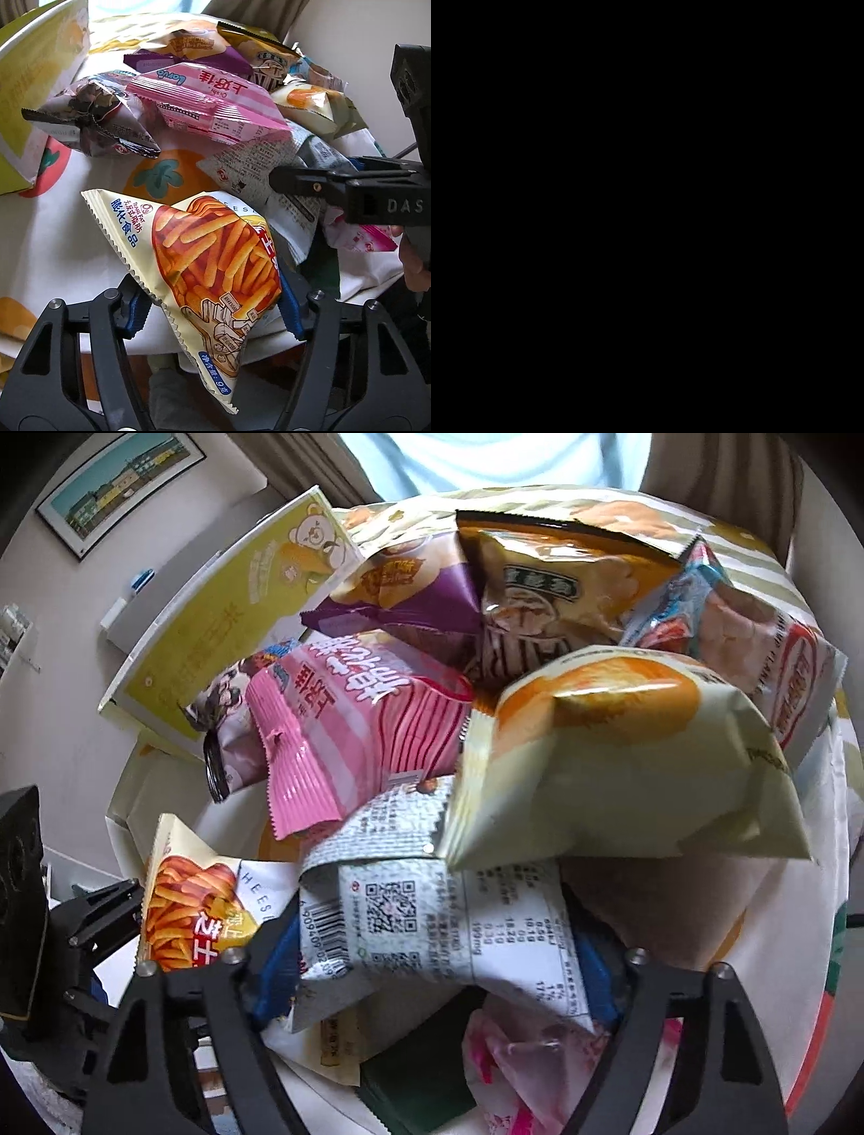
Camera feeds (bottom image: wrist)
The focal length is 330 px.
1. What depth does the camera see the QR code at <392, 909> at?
Approximately 85 mm
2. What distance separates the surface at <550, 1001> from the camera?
Approximately 70 mm
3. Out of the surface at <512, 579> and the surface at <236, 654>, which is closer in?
The surface at <512, 579>
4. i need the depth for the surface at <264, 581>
Approximately 211 mm
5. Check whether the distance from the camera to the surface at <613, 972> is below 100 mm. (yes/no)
Yes
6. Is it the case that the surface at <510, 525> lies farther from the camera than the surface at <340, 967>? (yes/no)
Yes
